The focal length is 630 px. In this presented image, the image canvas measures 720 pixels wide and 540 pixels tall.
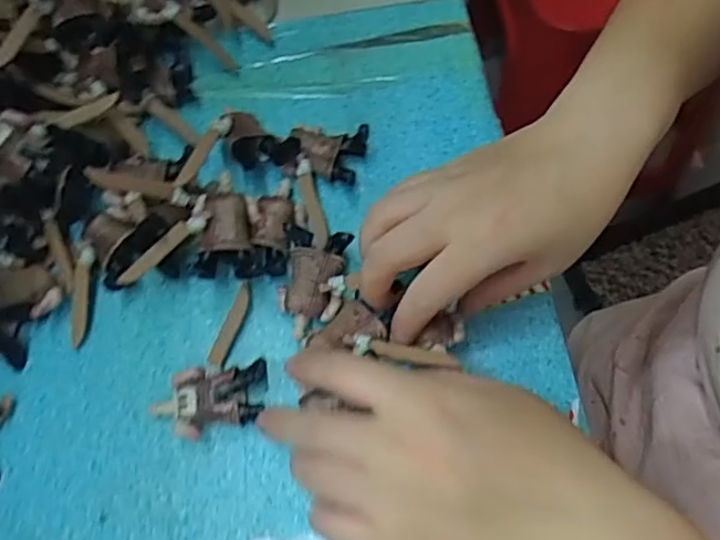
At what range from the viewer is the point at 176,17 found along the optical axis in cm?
38.6

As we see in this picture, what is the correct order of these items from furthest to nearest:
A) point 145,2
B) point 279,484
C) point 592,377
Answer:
point 592,377 → point 145,2 → point 279,484

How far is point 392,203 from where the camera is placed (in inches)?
11.92

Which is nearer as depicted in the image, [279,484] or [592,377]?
[279,484]

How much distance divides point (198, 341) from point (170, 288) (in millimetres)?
36

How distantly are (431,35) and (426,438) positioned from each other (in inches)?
10.99

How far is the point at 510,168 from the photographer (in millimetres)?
287

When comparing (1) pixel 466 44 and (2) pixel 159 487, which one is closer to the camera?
(2) pixel 159 487

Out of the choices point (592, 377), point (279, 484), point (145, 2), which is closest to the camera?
point (279, 484)

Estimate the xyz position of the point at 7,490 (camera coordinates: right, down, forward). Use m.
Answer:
(-0.178, 0.111, 0.319)

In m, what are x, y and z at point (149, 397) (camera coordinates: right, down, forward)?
(-0.111, 0.067, 0.333)

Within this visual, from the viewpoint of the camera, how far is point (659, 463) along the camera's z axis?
35.9cm

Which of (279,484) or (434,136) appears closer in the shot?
(279,484)

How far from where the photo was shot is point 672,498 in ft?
1.127

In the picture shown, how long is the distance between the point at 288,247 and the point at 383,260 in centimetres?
7.1

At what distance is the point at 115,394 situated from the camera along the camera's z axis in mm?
336

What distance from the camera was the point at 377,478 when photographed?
0.246 m

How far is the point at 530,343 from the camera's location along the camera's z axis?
0.335m

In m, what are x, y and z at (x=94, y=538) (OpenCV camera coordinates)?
(-0.130, 0.131, 0.309)

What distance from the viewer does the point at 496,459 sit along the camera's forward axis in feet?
0.764

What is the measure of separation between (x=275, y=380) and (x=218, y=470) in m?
0.053

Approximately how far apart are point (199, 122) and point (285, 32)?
8.8 centimetres
